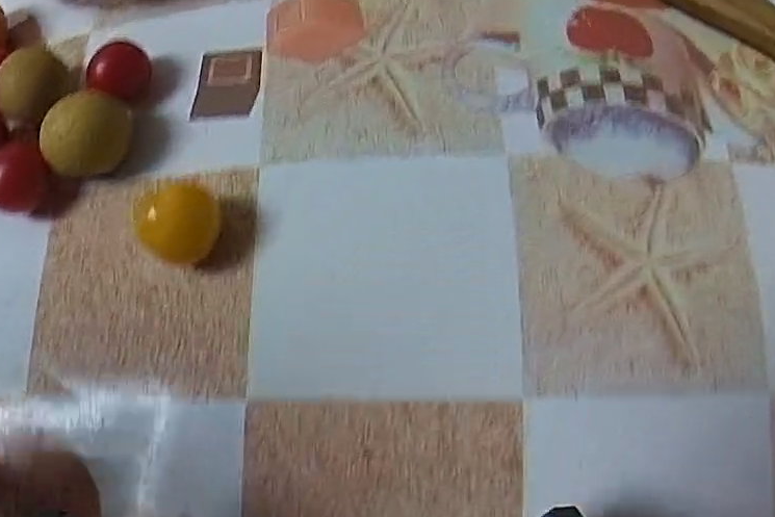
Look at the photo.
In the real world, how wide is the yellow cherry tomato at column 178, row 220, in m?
0.022 meters

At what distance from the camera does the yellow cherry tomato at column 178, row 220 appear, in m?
0.152 meters

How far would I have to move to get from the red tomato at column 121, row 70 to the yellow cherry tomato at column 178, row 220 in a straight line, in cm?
5.9 centimeters

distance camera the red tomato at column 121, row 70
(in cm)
17.1 centimeters

